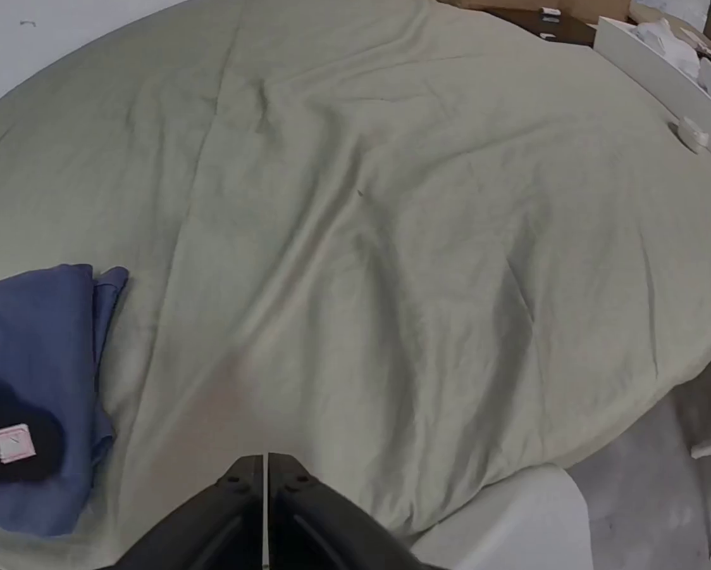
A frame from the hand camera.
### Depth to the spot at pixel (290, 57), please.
380mm.

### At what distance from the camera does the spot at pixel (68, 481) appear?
127mm.

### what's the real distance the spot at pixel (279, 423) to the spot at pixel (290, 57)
409mm.

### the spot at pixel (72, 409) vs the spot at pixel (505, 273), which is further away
The spot at pixel (505, 273).

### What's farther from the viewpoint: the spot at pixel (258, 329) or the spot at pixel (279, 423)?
The spot at pixel (258, 329).

